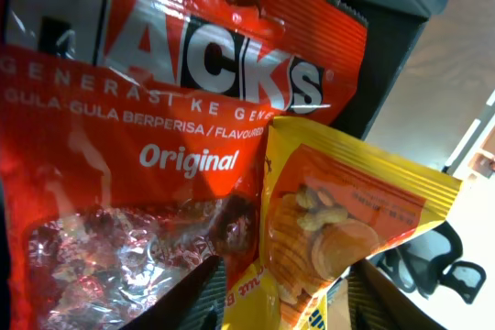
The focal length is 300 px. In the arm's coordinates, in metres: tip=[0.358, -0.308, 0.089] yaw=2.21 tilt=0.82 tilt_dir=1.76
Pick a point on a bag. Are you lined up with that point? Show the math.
Bag: pixel (354, 200)
Where the gripper would land if lowered straight down: (225, 213)
Offset right in the picture ≈ 0.031 m
Offset up in the picture ≈ 0.013 m
Picture right, in the arm's axes = (cos(yaw), sin(yaw)) = (cos(2.21), sin(2.21)) = (-0.597, 0.803)
Picture up, in the arm's axes = (-sin(yaw), cos(yaw)) = (-0.803, -0.597)
Move = offset right * picture right + offset up * picture up = 0.031 * (-0.597, 0.803) + 0.013 * (-0.803, -0.597) = (-0.029, 0.017) m
New position = tip + move = (0.358, -0.308) + (-0.029, 0.017) = (0.329, -0.291) m
Distance to move = sqrt((-0.029)^2 + 0.017^2) = 0.034 m
Lined up (within 0.02 m)? 0.034 >= 0.02, so no
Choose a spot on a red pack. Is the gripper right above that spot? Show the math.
Red pack: pixel (142, 85)
Where the gripper would land if lowered straight down: (225, 213)
Offset right in the picture ≈ -0.009 m
Offset up in the picture ≈ 0.053 m
Picture right, in the arm's axes = (cos(yaw), sin(yaw)) = (cos(2.21), sin(2.21)) = (-0.597, 0.803)
Picture up, in the arm's axes = (-sin(yaw), cos(yaw)) = (-0.803, -0.597)
Move = offset right * picture right + offset up * picture up = -0.009 * (-0.597, 0.803) + 0.053 * (-0.803, -0.597) = (-0.037, -0.039) m
New position = tip + move = (0.358, -0.308) + (-0.037, -0.039) = (0.321, -0.347) m
Distance to move = sqrt((-0.037)^2 + (-0.039)^2) = 0.054 m
Lined up (within 0.02 m)? 0.054 >= 0.02, so no
